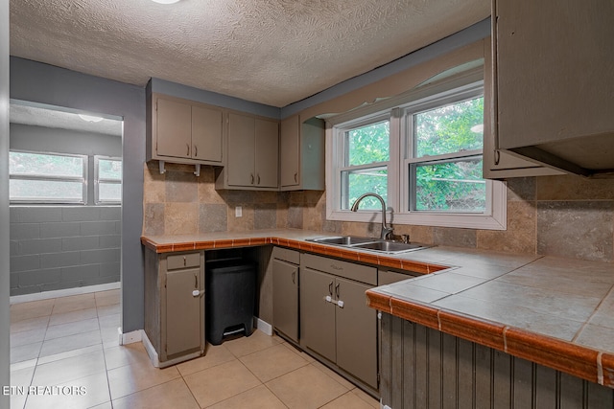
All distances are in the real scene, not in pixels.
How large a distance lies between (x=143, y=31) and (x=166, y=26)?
0.17 meters

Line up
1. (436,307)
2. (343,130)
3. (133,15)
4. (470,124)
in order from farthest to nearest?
(343,130) → (470,124) → (133,15) → (436,307)

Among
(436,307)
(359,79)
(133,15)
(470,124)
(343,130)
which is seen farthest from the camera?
(343,130)

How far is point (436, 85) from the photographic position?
216 cm

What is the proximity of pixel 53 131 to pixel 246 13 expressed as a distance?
385cm

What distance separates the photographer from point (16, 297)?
3.60 meters

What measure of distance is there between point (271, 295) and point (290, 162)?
1349mm

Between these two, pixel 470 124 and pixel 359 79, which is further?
pixel 359 79

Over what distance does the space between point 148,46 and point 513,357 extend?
2.49m

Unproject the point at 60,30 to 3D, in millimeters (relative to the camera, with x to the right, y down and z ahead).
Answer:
(-1508, -1070, 1827)

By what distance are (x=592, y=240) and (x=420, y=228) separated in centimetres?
96

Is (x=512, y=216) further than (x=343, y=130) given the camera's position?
No

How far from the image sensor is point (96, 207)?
418cm

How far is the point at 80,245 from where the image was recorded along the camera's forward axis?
13.3 feet

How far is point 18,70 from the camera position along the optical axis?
2.17 m

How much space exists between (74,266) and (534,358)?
4941 mm

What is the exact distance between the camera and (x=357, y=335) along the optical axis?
1.89 m

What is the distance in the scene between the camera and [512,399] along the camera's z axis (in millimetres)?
775

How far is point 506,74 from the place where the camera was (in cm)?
69

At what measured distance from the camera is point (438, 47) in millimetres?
1934

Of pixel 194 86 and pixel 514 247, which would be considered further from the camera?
pixel 194 86

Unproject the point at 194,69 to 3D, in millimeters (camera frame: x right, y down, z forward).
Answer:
(-892, -1071, 2359)

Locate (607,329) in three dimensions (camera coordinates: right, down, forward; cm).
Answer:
(69, 29, 68)
